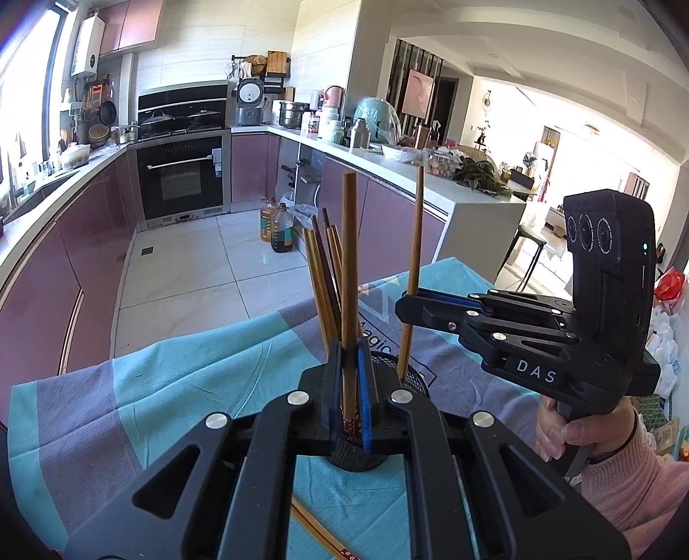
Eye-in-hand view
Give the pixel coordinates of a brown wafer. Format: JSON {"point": null}
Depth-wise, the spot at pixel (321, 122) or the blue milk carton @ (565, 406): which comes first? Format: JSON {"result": null}
